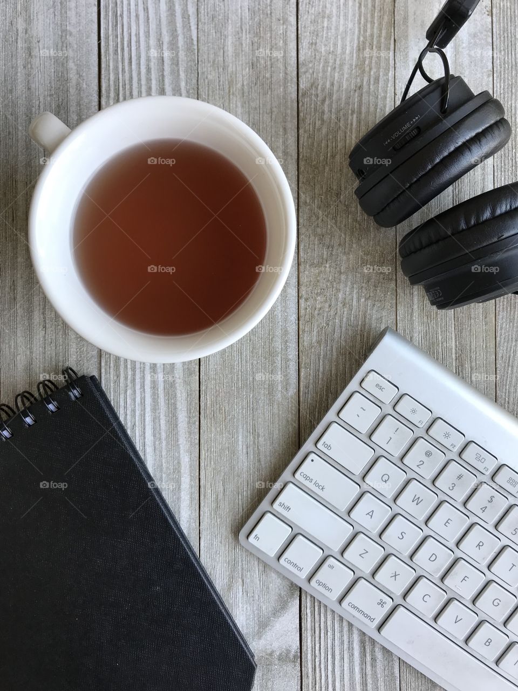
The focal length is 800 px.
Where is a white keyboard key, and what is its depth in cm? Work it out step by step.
Location: (312, 516)
Opposite edges: (280, 494), (345, 540)
Apparent span = √((345 − 280)² + (540 − 494)²) = 80 px
True span ≈ 4.0 cm
Depth = focal length × true span / apparent span = 800 × 4.0 / 80 = 40.0 cm
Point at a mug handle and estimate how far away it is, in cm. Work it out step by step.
Location: (48, 131)
Opposite edges: (31, 122), (63, 139)
Apparent span = √((63 − 31)² + (139 − 122)²) = 36 px
True span ≈ 1.5 cm
Depth = focal length × true span / apparent span = 800 × 1.5 / 36 = 33.3 cm
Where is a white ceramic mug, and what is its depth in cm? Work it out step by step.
Location: (83, 167)
Opposite edges: (29, 131), (281, 285)
Apparent span = √((281 − 29)² + (285 − 131)²) = 295 px
True span ≈ 12.7 cm
Depth = focal length × true span / apparent span = 800 × 12.7 / 295 = 34.4 cm
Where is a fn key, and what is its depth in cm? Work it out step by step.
Location: (269, 534)
Opposite edges: (258, 547), (281, 520)
Apparent span = √((281 − 258)² + (547 − 520)²) = 35 px
True span ≈ 1.8 cm
Depth = focal length × true span / apparent span = 800 × 1.8 / 35 = 41.1 cm
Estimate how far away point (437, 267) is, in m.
0.39
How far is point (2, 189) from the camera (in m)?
0.42
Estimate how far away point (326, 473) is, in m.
0.40
